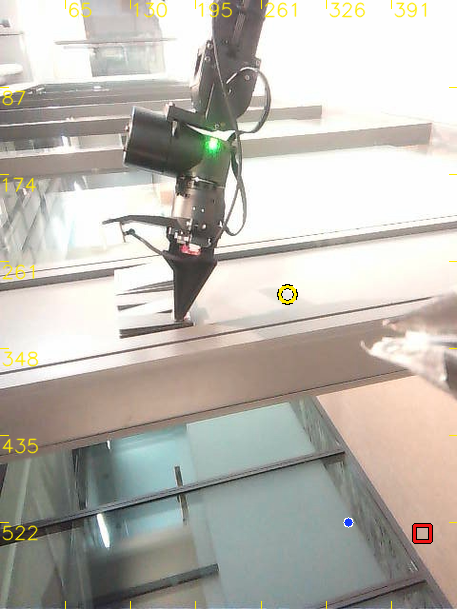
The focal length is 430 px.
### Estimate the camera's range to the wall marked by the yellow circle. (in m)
0.57m.

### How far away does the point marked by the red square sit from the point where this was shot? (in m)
2.49m.

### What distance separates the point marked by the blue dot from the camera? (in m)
2.84m.

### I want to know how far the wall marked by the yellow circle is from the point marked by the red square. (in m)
2.57m.

